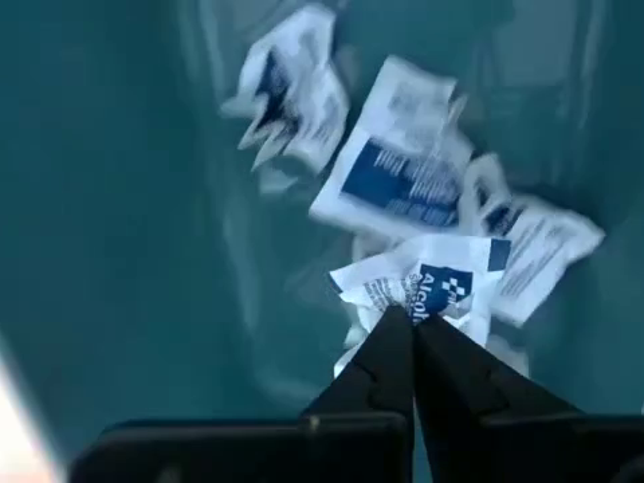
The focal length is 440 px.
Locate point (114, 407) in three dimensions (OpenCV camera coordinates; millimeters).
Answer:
(-53, 43, 117)

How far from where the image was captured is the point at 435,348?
0.259ft

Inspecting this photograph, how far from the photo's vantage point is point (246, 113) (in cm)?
13.3

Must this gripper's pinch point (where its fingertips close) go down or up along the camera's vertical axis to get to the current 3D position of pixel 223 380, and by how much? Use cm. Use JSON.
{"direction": "down", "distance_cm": 3.2}

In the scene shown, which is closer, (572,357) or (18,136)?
(18,136)

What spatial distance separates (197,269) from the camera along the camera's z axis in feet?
0.483

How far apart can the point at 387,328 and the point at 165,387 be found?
8.1 centimetres

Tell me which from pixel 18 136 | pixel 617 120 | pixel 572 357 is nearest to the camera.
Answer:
pixel 18 136

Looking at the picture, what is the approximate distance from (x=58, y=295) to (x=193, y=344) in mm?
57

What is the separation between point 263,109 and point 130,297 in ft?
0.208

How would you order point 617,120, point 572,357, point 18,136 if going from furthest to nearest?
point 572,357 → point 617,120 → point 18,136

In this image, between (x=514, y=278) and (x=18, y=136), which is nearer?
(x=18, y=136)

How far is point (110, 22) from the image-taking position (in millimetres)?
106

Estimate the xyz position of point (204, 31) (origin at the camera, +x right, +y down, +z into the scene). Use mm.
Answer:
(-32, -59, 125)

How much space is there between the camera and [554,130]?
4.76 inches

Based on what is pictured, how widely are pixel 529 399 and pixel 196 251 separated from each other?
0.113m

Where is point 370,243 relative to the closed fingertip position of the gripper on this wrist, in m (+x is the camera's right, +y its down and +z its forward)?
(-0.006, -0.020, 0.029)

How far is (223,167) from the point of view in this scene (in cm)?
14.5

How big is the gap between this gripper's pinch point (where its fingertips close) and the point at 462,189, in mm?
43

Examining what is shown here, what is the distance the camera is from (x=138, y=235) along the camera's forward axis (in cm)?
12.1

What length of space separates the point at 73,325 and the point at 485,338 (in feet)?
0.381

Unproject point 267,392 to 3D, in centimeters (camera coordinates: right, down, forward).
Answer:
(-2.2, 6.4, 18.7)

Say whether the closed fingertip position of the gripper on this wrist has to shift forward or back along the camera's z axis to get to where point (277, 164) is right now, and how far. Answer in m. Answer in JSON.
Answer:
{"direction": "forward", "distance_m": 0.030}

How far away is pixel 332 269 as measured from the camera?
154 millimetres

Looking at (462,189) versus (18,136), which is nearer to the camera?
(18,136)

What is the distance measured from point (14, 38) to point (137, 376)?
8.4 cm

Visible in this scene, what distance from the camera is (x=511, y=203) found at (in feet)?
0.407
